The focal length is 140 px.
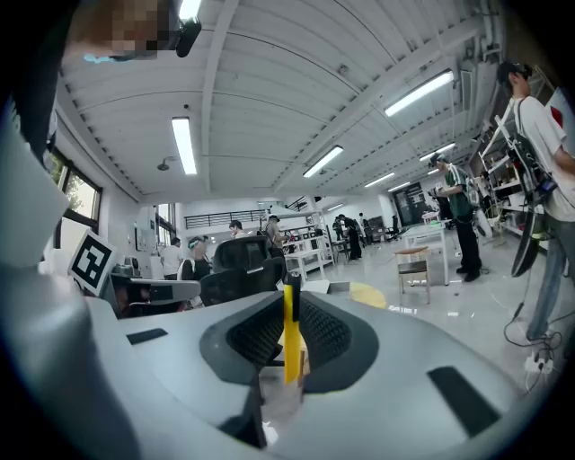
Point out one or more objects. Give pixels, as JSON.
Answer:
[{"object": "thin yellow strip", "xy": [288, 334]}]

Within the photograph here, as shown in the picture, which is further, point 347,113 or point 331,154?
point 331,154

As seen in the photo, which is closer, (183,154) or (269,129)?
(183,154)

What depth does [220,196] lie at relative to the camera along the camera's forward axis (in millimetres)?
3611

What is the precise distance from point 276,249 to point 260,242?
1987 mm

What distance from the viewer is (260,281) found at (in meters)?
0.68

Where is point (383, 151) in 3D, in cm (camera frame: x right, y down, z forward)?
(247.1, -197.8, 292.0)

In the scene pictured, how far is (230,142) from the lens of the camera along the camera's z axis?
2048mm

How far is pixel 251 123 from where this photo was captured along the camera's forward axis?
1.78m

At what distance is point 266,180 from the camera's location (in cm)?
378.5

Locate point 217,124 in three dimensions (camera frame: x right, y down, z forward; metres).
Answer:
(-1.081, -1.513, 1.601)

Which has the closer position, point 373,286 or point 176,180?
point 373,286

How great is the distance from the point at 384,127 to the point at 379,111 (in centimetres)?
57.7

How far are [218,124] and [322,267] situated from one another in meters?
3.26

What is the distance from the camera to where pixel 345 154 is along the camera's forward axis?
10.289ft

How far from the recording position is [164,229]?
498.1 centimetres

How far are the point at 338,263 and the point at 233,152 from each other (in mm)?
4203

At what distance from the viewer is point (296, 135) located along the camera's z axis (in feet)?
7.38
